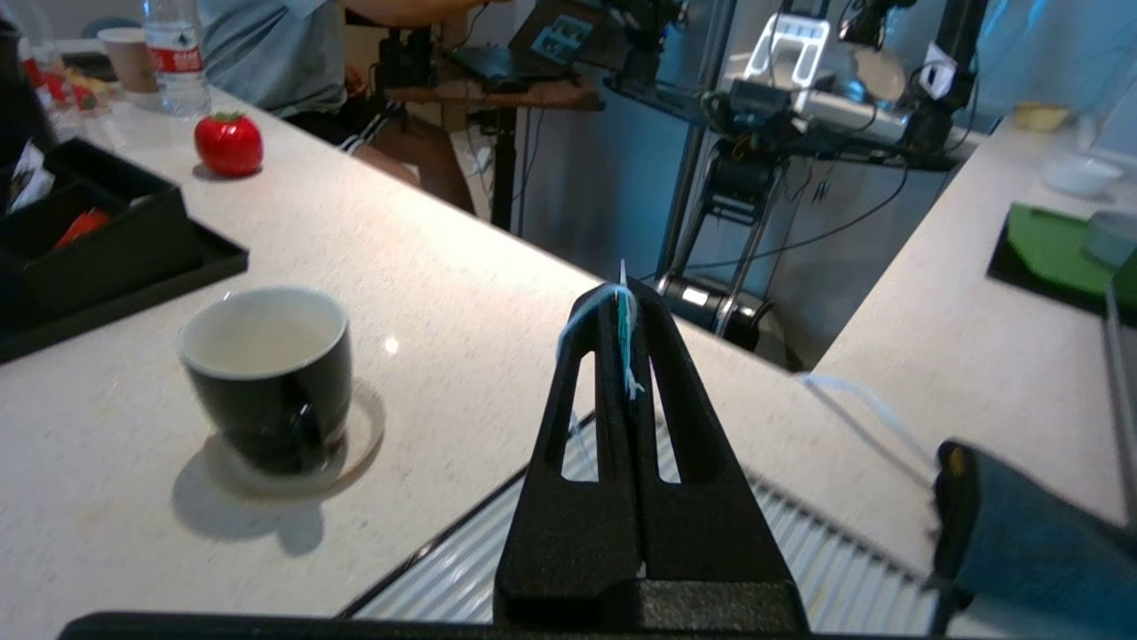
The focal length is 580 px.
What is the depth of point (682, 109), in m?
1.338
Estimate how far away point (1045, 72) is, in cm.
153.1
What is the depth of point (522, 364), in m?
0.478
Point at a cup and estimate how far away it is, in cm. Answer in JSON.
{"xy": [266, 343], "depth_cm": 35.3}
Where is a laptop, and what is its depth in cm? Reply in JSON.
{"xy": [538, 56], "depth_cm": 158.2}
